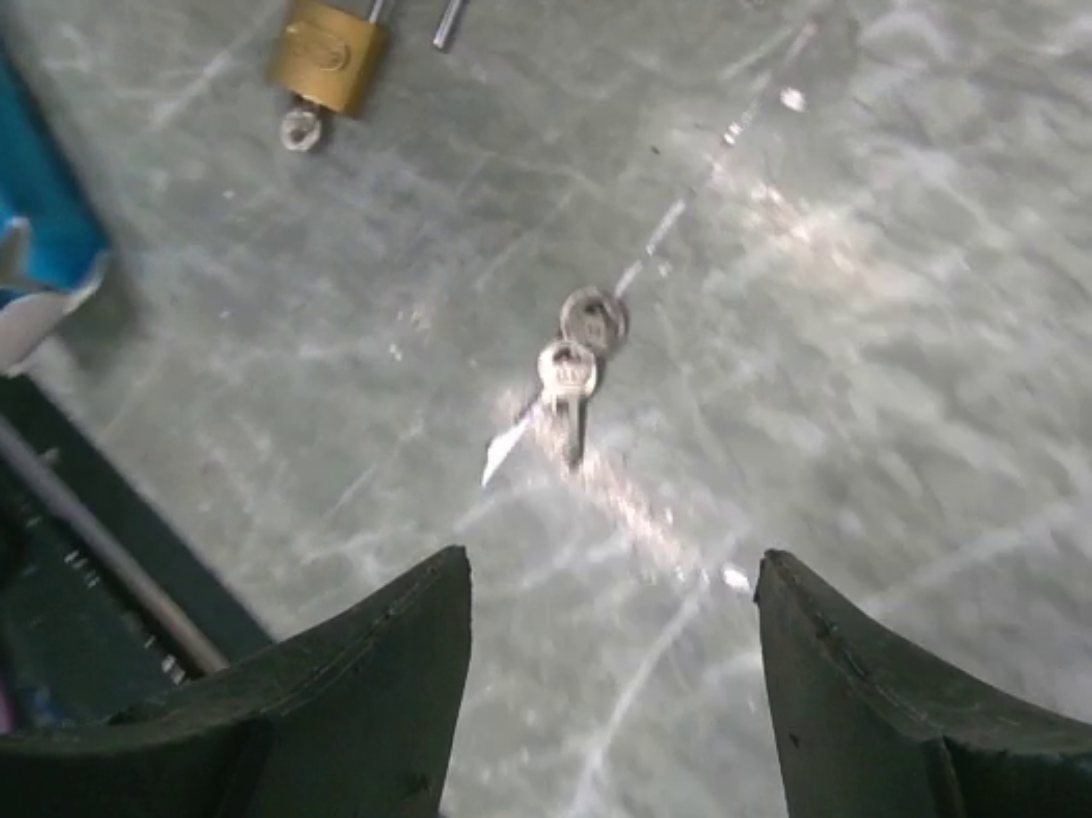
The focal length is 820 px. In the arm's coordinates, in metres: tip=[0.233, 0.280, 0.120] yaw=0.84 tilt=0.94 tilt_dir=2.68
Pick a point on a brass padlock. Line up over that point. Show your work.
Brass padlock: at (329, 52)
Where the gripper would land: (748, 532)
Offset right in the image ≈ -0.137 m
Offset up in the image ≈ 0.162 m
Image right, in the arm's axes = (cos(yaw), sin(yaw)) = (cos(0.84), sin(0.84)) = (0.667, 0.745)
Image up, in the arm's axes = (-sin(yaw), cos(yaw)) = (-0.745, 0.667)
Move = offset right * image right + offset up * image up = -0.137 * (0.667, 0.745) + 0.162 * (-0.745, 0.667) = (-0.212, 0.006) m
Goal = tip + move = (0.233, 0.280) + (-0.212, 0.006) = (0.021, 0.286) m
Length of the move = sqrt((-0.212)^2 + 0.006^2) = 0.212 m
Already lined up (within 0.02 m)? 0.212 >= 0.02, so no
